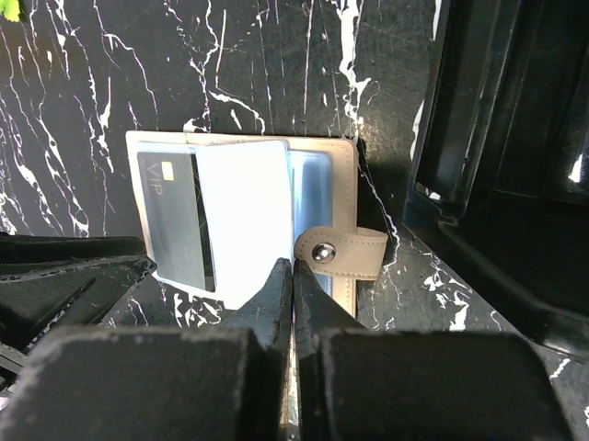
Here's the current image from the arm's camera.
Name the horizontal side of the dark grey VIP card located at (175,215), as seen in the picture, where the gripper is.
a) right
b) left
a
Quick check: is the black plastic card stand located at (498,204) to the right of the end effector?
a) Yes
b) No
a
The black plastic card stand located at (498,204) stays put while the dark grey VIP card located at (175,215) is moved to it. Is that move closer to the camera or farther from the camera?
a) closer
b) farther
a
